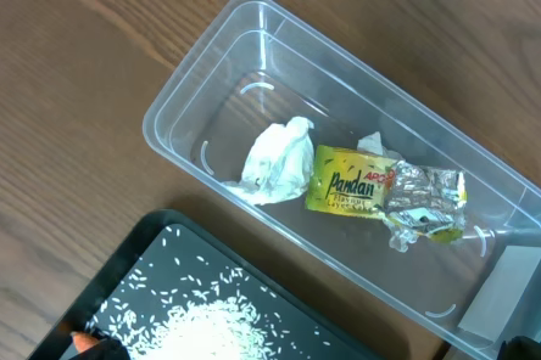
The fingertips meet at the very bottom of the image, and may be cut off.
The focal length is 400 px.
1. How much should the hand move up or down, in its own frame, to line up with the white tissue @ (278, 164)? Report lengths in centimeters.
Down 3.1 centimeters
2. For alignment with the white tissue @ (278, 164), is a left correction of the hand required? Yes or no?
Yes
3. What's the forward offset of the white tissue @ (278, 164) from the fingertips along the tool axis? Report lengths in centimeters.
Approximately 24.2 centimeters
